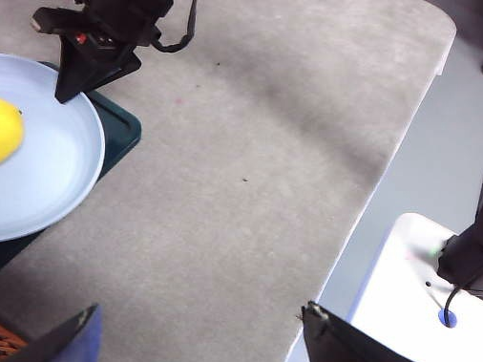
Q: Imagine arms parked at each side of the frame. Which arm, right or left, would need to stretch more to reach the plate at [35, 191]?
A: right
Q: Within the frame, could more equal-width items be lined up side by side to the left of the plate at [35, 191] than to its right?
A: no
